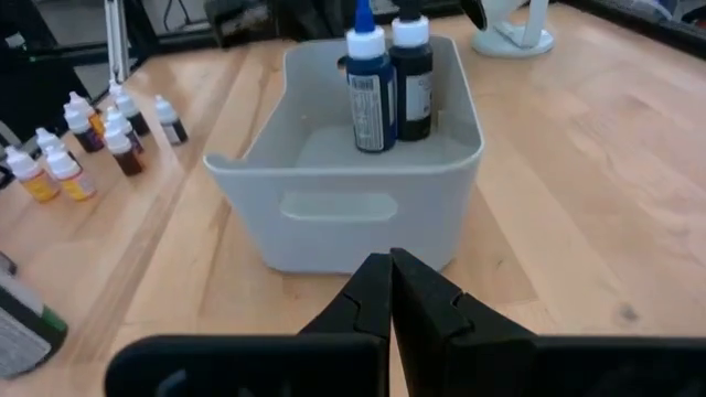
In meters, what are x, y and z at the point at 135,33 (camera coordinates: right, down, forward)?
(-0.363, -0.276, 0.585)

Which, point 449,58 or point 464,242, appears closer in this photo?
point 464,242

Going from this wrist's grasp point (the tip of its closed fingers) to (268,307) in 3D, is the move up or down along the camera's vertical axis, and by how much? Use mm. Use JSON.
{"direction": "down", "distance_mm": 43}

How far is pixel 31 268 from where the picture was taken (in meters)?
0.248

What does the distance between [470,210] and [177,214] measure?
22.0 centimetres

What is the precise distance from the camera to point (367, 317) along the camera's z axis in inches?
2.53

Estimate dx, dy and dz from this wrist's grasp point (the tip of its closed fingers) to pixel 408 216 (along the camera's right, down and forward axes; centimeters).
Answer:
(1.5, -1.1, 6.1)

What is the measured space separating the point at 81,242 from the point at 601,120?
1.444ft

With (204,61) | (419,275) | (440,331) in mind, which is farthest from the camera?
(204,61)

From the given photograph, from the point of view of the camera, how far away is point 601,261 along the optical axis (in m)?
0.204

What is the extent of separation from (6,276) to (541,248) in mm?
296

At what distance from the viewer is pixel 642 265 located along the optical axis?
0.654 ft

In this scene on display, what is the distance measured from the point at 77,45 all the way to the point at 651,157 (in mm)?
853

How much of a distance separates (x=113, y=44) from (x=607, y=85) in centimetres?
66.7

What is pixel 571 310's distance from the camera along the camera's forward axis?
0.183 m

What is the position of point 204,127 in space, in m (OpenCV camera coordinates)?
(-0.163, -0.080, 0.387)

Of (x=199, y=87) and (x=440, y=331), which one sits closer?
(x=440, y=331)

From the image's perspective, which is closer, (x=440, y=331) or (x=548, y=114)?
(x=440, y=331)

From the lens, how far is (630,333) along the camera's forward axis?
17.1 cm

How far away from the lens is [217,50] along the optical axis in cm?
59.8

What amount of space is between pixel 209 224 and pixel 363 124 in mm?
141

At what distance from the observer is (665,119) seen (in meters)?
0.307

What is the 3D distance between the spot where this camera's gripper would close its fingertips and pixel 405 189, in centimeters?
5.4

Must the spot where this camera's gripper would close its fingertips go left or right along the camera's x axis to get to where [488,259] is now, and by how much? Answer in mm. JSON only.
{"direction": "right", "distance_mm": 70}

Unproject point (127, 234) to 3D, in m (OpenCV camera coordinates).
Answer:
(-0.170, 0.025, 0.266)

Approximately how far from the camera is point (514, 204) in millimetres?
247

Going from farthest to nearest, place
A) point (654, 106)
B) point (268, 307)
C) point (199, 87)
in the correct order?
1. point (199, 87)
2. point (654, 106)
3. point (268, 307)
